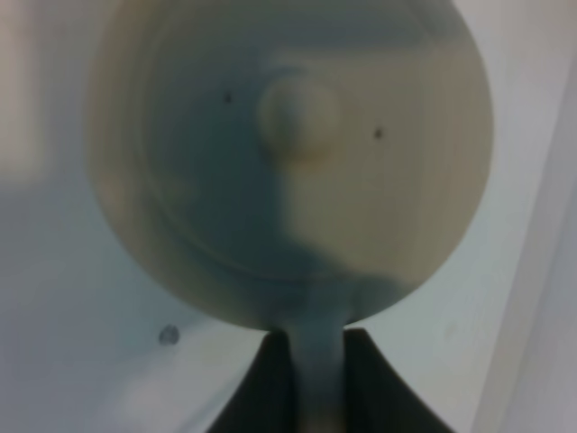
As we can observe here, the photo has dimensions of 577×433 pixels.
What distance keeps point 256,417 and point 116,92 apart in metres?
0.100

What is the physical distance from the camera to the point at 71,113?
0.463 feet

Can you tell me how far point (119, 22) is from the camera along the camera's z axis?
0.466ft

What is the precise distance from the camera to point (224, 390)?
210 millimetres

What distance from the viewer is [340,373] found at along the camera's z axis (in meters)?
0.104

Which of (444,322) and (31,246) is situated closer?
(31,246)

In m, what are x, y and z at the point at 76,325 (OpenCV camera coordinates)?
(-0.061, 0.031, 0.160)

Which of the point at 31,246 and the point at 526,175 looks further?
the point at 526,175

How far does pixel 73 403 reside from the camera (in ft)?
0.558

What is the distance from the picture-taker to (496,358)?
1.137 ft

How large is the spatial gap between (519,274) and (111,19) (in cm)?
27.5

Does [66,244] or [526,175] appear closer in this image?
[66,244]

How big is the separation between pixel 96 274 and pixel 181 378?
2.24 inches

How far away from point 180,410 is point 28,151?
0.367 ft

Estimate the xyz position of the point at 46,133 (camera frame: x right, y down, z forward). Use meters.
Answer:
(-0.060, -0.022, 0.137)

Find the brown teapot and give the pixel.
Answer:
(288,153)

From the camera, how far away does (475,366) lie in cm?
33.5

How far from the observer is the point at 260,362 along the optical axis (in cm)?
10.1
